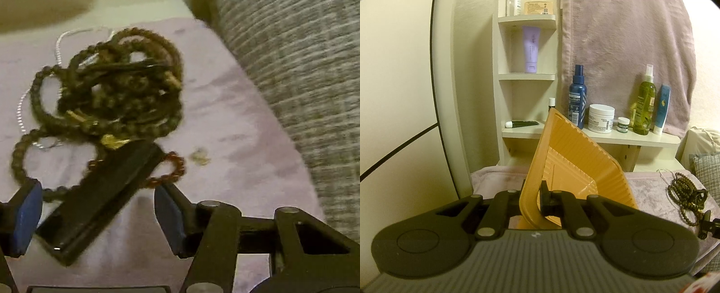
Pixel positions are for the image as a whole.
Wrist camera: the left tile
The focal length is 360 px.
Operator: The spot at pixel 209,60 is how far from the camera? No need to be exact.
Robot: 291 millimeters
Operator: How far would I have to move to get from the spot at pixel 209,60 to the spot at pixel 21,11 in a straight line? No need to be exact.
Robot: 247 millimeters
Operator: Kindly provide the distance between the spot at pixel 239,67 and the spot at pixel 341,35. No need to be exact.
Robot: 93 millimeters
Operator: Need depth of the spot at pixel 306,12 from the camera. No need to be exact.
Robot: 232 millimeters
